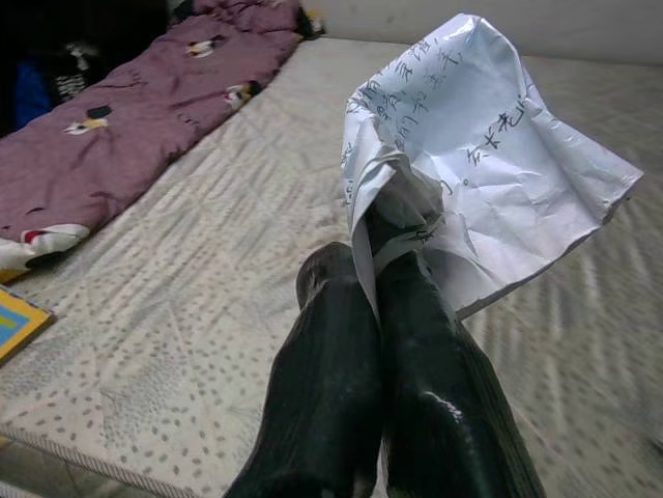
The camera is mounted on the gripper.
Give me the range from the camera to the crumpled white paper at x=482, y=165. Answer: 0.111 m
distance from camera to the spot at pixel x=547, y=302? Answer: 0.552 m
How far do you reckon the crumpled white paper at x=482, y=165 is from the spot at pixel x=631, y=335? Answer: 0.535 m
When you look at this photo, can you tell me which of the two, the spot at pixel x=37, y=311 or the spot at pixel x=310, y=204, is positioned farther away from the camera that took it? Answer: The spot at pixel x=310, y=204
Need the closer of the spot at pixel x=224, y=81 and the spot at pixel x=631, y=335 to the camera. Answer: The spot at pixel x=631, y=335
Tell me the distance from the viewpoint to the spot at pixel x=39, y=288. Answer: 0.585 m
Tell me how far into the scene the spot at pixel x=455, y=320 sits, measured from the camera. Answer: 0.066 m
